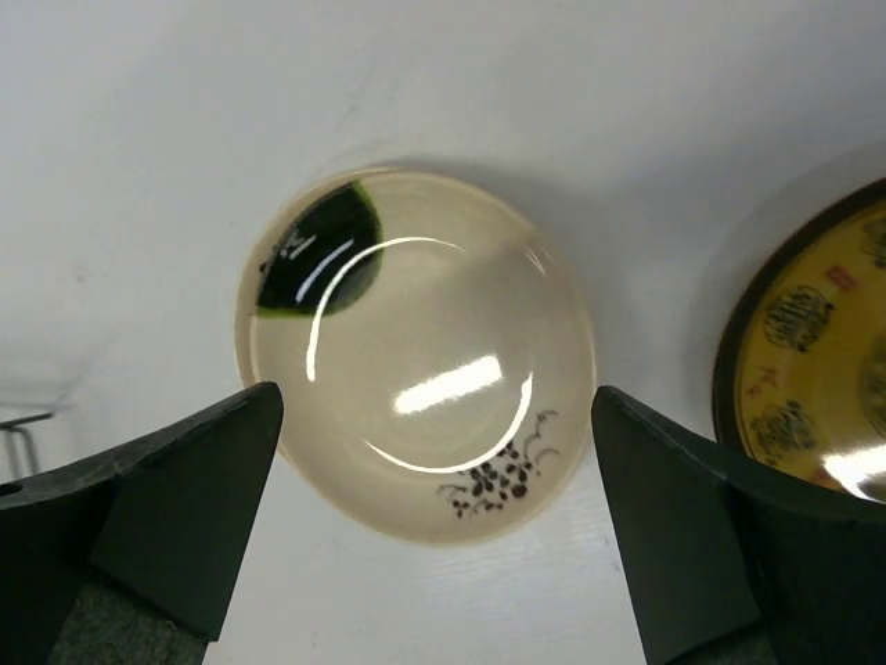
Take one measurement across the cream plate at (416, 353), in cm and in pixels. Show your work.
True size ≈ 16.2 cm
Opposite edges: (327, 181), (511, 527)
Size in pixels = √((511 − 327)² + (527 − 181)²) = 392 px
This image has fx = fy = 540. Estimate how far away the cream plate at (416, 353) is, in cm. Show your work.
Distance = focal length × true size ÷ size in pixels = 540 × 16.2 ÷ 392 = 22.3 cm
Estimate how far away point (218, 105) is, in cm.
23.9
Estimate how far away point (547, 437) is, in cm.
22.5
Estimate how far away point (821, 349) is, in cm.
18.9
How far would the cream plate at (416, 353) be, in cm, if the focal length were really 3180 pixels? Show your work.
Distance = focal length × true size ÷ size in pixels = 3180 × 16.2 ÷ 392 = 131.4 cm
